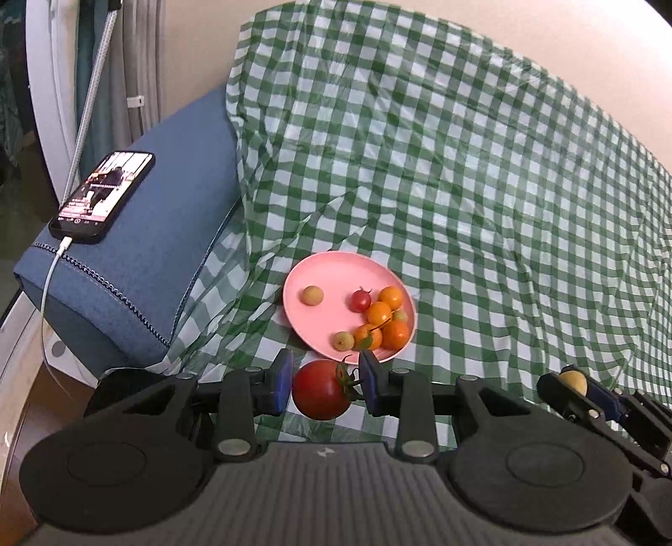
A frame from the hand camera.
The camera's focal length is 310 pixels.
which of the blue cushion located at (168, 235) and the green checked cloth located at (462, 189) does the camera see from farther away
Answer:
the green checked cloth
does the surface at (270, 208) exceed 100 cm in distance from the camera
Return a boolean.
Answer:
false
If you measured from the camera, would the surface at (481, 237) or the pink plate located at (332, 269) be closer?
Answer:
the pink plate located at (332, 269)
What's the depth to the surface at (196, 193)?
Answer:
around 37.6 cm
